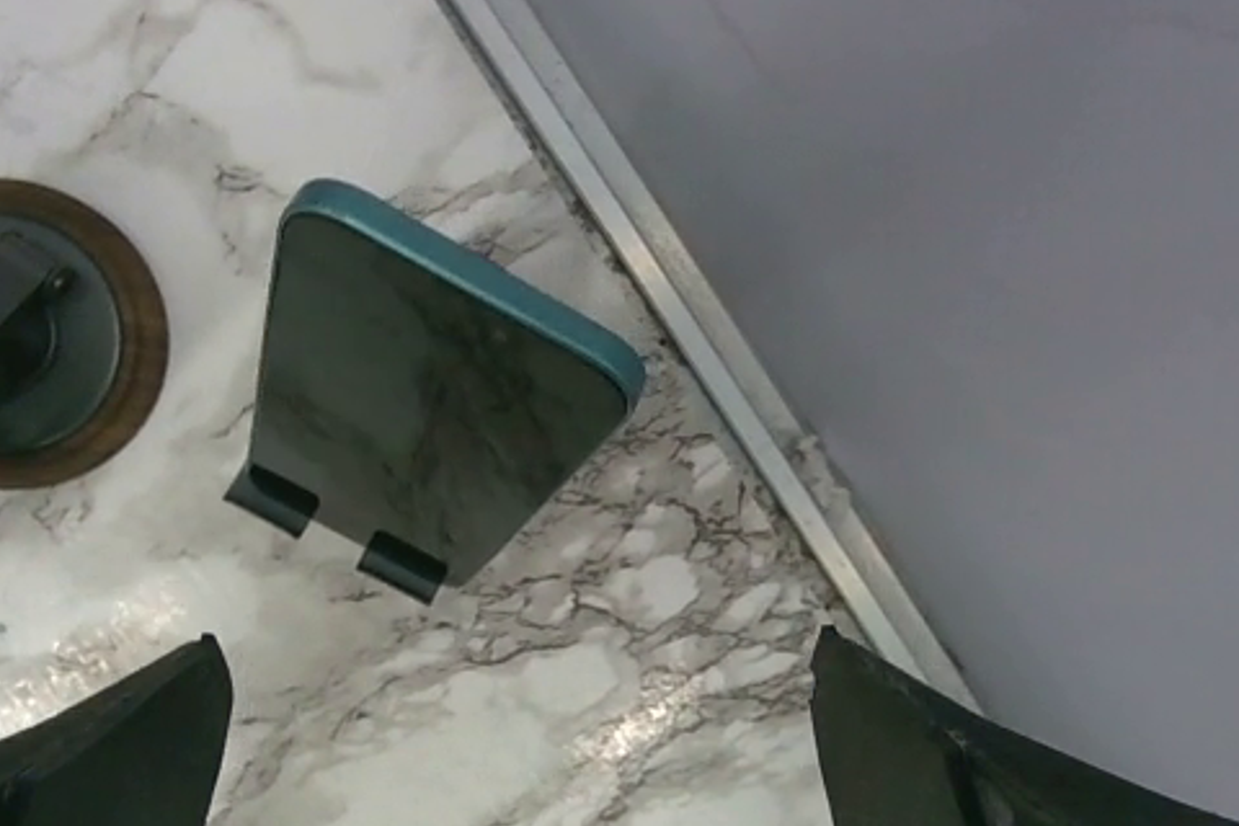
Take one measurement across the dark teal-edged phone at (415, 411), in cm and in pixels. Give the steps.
True span ≈ 6.9 cm
Endpoints: (264, 327), (555, 489)
Apparent span = √((555 - 264)² + (489 - 327)²) = 333 px
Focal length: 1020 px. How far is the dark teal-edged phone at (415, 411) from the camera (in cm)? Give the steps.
Distance = focal length · true span / apparent span = 1020 · 6.9 / 333 = 21.1 cm
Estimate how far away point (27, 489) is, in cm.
31.7
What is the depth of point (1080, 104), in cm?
17.5
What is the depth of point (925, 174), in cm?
22.7
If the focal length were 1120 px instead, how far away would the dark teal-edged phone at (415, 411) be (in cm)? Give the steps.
Distance = focal length · true span / apparent span = 1120 · 6.9 / 333 = 23.2 cm
